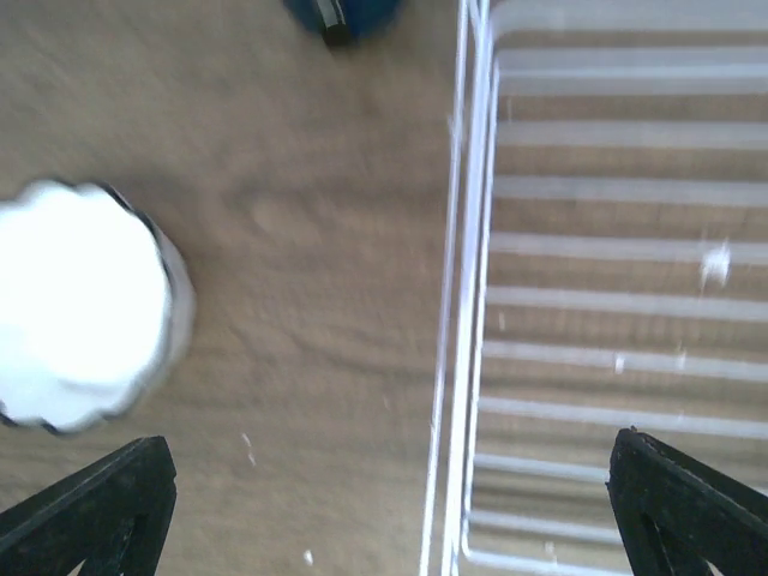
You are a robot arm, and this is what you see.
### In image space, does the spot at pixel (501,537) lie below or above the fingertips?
The spot at pixel (501,537) appears below the fingertips in the image.

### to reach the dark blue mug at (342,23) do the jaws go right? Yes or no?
No

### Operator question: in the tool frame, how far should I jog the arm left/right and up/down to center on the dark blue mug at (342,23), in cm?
The gripper should go 2.3 cm left and 9.4 cm up.

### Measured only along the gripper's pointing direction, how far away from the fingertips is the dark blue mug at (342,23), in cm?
18.5 cm more.

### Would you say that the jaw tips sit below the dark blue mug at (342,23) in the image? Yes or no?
Yes.

